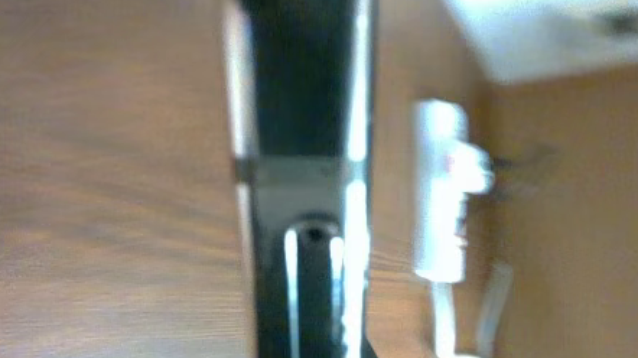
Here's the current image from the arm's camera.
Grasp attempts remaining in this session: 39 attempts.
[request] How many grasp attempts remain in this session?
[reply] 39 attempts
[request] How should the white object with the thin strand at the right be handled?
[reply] It should be gripped gently by its solid body rather than pulled by the thin strand.
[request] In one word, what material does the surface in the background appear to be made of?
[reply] Wood
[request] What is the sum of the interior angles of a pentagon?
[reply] The interior angles of a pentagon sum to 540 degrees.
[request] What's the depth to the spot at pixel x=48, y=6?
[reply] ~18.8 centimeters.
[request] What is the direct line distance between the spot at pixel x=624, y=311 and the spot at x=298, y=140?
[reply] ~86.0 centimeters.
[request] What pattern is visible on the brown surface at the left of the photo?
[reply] It has streaks of lighter and darker brown running across it.
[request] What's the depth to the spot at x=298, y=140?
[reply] ~4.9 centimeters.
